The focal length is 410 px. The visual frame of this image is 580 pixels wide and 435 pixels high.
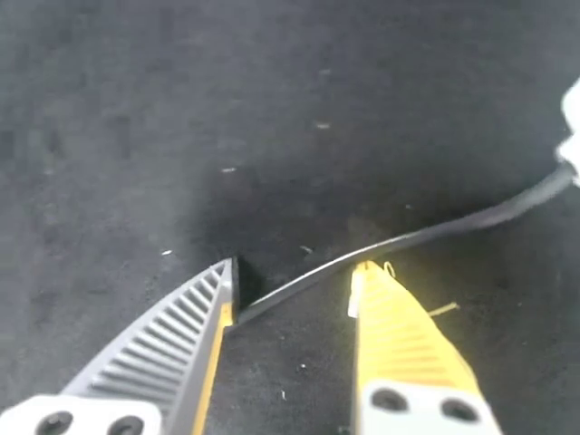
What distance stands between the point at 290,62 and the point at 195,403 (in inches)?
3.66

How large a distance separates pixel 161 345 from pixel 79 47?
0.295ft

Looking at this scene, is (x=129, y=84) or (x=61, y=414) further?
(x=129, y=84)

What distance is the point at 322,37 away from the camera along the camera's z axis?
4.69 inches

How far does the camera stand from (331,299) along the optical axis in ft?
0.45

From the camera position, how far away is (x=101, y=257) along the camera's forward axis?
0.454 ft

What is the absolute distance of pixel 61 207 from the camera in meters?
0.13

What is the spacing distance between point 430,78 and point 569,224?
0.06 metres

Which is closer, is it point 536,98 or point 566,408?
point 536,98

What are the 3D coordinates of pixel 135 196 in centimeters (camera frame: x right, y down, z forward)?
(-4.6, -0.5, 13.2)

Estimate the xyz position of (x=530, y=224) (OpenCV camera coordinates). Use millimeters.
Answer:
(78, 4, 128)

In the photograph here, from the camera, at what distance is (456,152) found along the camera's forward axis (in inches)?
4.98

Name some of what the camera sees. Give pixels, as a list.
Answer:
- thin black cable [407,238]

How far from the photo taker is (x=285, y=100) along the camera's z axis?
0.406 ft

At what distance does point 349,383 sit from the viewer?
0.473ft

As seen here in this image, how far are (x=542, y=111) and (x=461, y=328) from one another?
73 mm

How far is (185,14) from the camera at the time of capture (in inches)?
4.67
